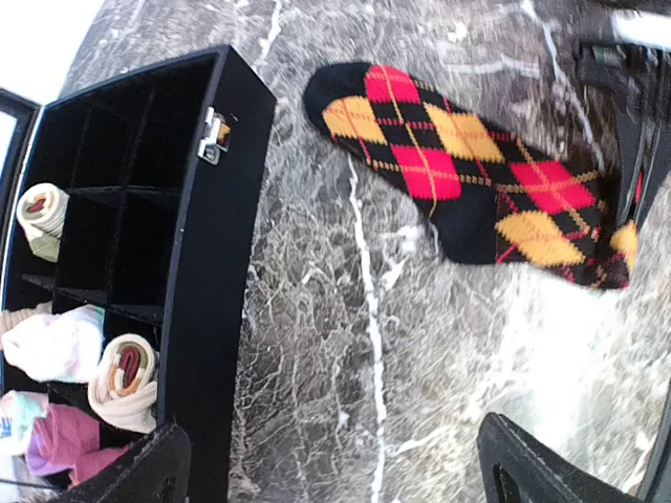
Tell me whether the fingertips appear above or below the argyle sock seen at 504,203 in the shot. Below.
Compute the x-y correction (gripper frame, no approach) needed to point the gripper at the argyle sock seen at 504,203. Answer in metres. 0.105 to the right; 0.033 up
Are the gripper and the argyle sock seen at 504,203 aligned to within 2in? No.
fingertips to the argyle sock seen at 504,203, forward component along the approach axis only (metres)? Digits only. 0.132
